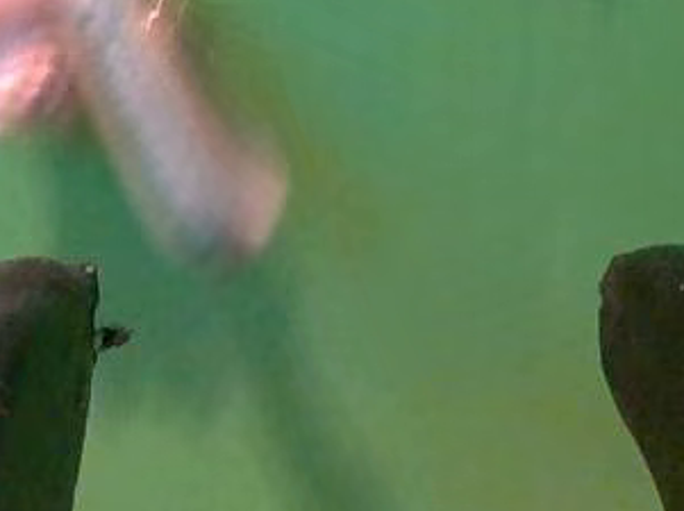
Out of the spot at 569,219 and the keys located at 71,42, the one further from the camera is the spot at 569,219.
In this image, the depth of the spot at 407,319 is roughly 204 millimeters.
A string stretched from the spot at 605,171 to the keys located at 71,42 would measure 106 millimeters.
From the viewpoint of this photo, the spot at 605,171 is 185 millimeters away.
